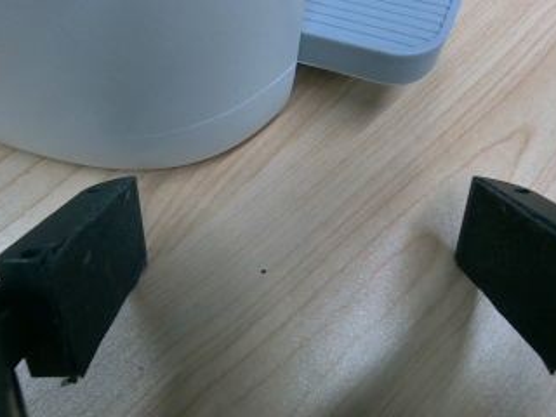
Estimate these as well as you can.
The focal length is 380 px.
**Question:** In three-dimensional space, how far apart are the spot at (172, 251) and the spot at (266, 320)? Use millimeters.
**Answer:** ~31mm

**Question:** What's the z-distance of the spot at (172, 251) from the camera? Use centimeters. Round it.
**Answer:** ~10cm

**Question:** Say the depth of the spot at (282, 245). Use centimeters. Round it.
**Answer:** ~10cm

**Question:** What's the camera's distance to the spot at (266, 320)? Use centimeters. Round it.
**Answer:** ~9cm

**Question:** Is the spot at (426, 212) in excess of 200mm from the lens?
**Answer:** no

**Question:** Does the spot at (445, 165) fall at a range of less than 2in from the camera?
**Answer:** no

